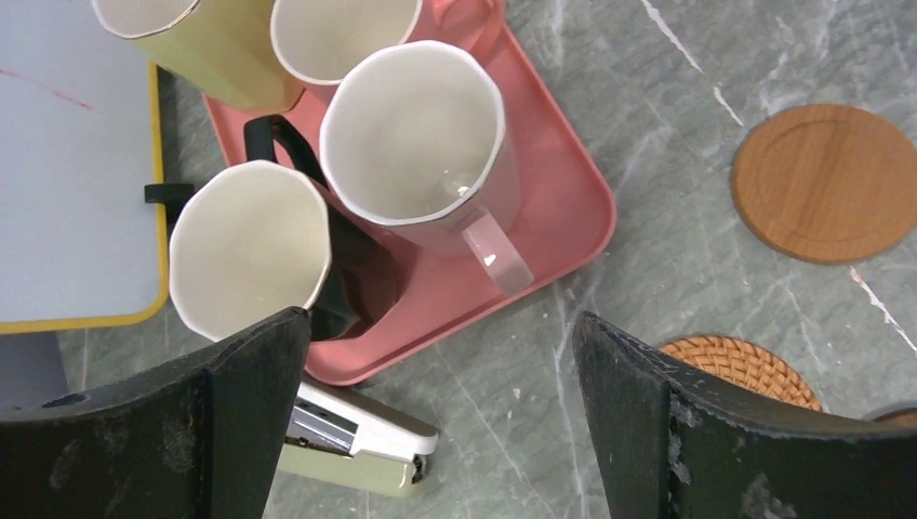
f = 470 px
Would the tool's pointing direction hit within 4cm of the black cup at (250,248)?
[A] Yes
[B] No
[B] No
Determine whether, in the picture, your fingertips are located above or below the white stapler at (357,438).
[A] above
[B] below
[A] above
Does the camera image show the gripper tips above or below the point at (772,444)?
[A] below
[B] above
[B] above
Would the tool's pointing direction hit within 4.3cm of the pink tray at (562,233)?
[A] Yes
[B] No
[B] No
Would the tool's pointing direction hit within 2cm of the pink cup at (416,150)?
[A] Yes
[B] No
[B] No
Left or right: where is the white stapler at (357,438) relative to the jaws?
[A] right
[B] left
[B] left
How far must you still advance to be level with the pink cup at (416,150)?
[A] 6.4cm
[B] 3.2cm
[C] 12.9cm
[C] 12.9cm
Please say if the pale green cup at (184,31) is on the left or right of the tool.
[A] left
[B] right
[A] left
